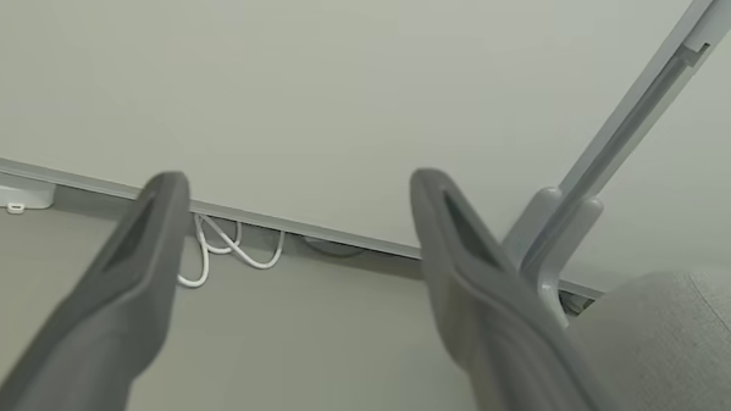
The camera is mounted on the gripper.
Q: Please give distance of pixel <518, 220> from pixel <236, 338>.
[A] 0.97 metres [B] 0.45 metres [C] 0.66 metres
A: B
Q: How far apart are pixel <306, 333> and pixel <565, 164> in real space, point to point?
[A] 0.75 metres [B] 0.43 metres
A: B
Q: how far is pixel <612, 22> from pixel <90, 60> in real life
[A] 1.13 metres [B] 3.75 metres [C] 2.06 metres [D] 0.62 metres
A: D
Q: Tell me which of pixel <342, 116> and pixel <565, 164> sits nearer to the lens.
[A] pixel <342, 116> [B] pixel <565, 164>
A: A
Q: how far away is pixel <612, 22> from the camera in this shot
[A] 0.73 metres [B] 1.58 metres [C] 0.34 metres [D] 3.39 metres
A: A
